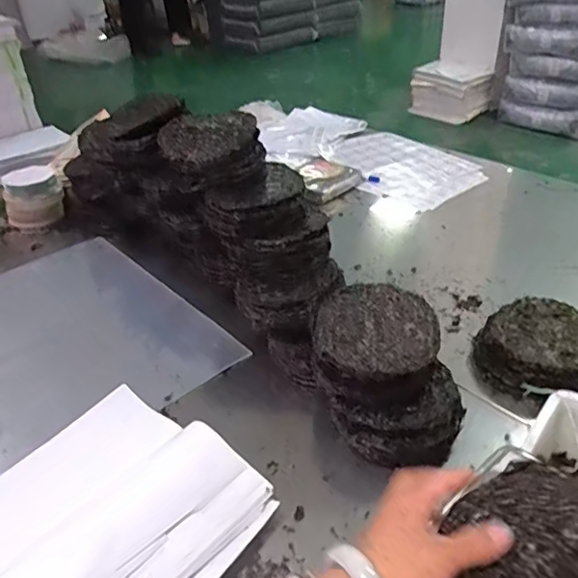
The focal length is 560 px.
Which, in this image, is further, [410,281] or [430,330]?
[410,281]

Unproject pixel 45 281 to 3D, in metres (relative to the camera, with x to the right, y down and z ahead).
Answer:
(-0.582, -0.017, 1.335)

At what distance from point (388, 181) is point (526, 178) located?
1.340 feet

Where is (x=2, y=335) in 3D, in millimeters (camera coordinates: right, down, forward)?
(-636, 104, 1239)

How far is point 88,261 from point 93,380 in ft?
0.927

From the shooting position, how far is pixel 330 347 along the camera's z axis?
2.909 feet

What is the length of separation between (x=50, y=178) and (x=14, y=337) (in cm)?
49.5

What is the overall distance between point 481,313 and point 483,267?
0.553 feet

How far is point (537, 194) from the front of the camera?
159.9 cm

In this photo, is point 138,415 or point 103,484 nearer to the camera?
point 103,484

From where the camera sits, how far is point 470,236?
1.428 m

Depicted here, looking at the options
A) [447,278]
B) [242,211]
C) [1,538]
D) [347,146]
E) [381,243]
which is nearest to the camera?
[1,538]

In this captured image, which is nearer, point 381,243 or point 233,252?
point 233,252

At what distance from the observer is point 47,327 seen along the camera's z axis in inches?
49.99

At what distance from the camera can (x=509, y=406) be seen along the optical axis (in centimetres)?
100.2

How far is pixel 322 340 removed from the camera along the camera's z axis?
897mm

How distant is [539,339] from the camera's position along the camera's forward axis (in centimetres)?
101.0

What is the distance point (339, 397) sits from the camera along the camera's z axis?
897 millimetres

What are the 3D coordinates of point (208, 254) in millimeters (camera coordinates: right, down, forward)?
(-172, -73, 1196)

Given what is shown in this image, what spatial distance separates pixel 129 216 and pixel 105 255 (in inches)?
6.43

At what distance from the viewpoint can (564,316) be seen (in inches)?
41.80

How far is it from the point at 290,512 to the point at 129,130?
0.828m

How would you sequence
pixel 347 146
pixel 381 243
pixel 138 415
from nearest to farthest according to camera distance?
pixel 138 415 → pixel 381 243 → pixel 347 146
